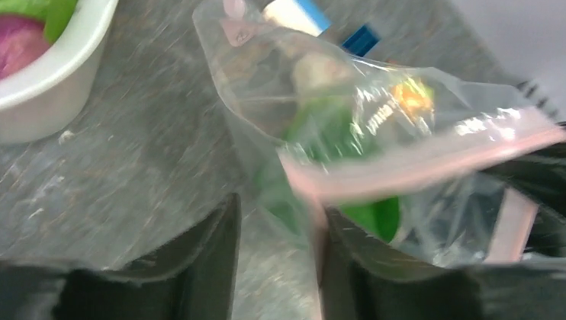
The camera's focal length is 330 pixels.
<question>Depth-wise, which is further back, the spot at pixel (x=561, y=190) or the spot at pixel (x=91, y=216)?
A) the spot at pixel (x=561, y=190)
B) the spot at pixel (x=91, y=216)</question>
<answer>B) the spot at pixel (x=91, y=216)</answer>
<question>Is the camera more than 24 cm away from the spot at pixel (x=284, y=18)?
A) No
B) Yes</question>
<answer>B) Yes</answer>
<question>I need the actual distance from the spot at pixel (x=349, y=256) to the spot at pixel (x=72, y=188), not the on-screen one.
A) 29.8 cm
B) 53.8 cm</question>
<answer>A) 29.8 cm</answer>
